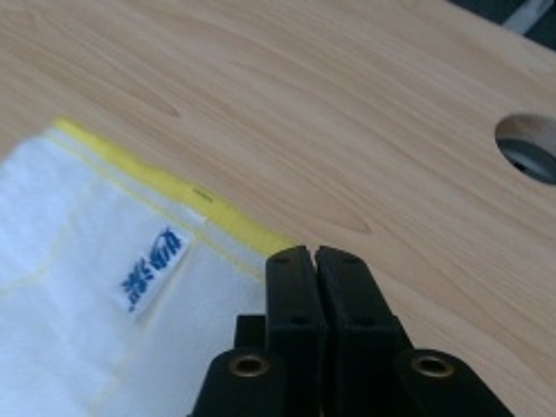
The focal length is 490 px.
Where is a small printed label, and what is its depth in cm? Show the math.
Pixel: (149, 271)
Endpoints: (126, 301), (177, 232)
Span in pixels = sqrt((177 - 126)**2 + (301 - 232)**2) = 86 px
Physical span ~ 2.9 cm
Distance from the camera = focal length * physical span / span in pixels = 490 * 2.9 / 86 = 16.5 cm
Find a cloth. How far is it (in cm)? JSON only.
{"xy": [25, 323], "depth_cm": 15.6}
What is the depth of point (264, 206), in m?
0.195
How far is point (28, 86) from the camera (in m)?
0.217
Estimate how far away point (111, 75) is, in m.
0.227
